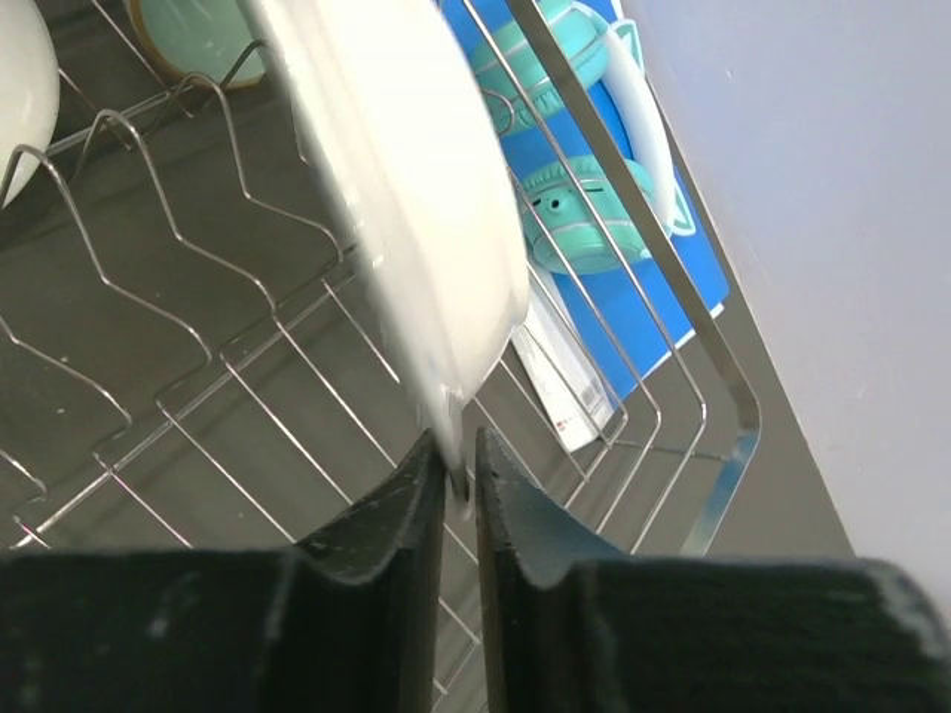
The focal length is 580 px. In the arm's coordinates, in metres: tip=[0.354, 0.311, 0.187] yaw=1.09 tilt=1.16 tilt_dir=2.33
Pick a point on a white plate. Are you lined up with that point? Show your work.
White plate: pixel (27, 58)
Going straight down, the gripper lands at: (261, 452)
Offset right in the picture ≈ -0.102 m
Offset up in the picture ≈ 0.120 m
Picture right, in the arm's axes = (cos(yaw), sin(yaw)) = (cos(1.09), sin(1.09)) = (0.462, 0.887)
Picture up, in the arm's axes = (-sin(yaw), cos(yaw)) = (-0.887, 0.462)
Move = offset right × picture right + offset up × picture up = -0.102 × (0.462, 0.887) + 0.120 × (-0.887, 0.462) = (-0.154, -0.035) m
New position = tip + move = (0.354, 0.311) + (-0.154, -0.035) = (0.200, 0.276) m
Length of the move = √((-0.154)² + (-0.035)²) = 0.158 m
Lined up (within 0.02 m)? 0.158 ≥ 0.02, so no
